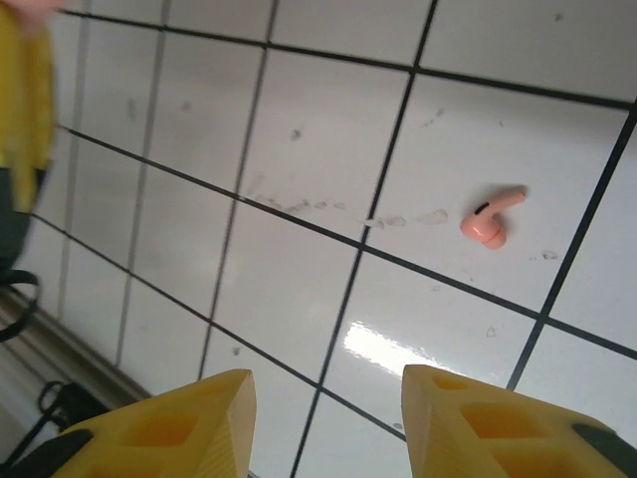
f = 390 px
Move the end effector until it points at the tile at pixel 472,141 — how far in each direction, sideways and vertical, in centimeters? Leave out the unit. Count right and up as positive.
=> [+7.5, +3.0]
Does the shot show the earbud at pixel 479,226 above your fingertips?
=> yes
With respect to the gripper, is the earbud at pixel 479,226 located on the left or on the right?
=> right
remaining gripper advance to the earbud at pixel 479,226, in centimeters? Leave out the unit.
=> 10.9
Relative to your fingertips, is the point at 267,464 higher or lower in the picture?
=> lower
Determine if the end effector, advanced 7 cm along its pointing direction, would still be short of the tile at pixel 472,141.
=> yes
